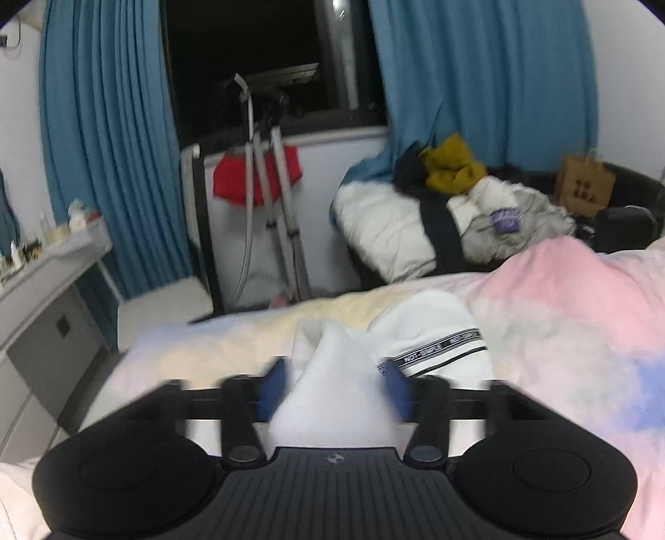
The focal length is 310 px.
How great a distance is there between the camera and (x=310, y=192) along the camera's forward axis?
147.0 centimetres

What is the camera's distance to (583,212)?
118.9cm

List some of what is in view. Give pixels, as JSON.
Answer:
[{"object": "white garment", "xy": [432, 337]}, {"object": "window", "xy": [249, 54]}]

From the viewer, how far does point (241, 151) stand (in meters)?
1.197

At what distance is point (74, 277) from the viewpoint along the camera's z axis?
101.9cm

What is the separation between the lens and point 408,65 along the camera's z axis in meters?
1.090

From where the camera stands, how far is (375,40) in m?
0.998

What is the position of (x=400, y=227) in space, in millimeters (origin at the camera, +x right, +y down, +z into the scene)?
(213, -202, 983)

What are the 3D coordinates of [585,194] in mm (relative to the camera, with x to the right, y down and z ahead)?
(1273, -484, 1144)

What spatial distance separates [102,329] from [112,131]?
1210mm

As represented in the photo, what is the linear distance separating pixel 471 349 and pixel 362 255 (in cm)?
72.8

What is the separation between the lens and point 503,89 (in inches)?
45.27

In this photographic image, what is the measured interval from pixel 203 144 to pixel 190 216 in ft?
1.703

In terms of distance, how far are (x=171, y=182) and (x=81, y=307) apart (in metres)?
1.018

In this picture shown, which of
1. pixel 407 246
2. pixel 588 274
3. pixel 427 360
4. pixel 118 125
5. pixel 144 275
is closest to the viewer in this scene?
pixel 427 360

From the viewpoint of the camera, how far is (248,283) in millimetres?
1548

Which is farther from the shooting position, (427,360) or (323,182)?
(323,182)

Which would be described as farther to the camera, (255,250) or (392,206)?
(255,250)
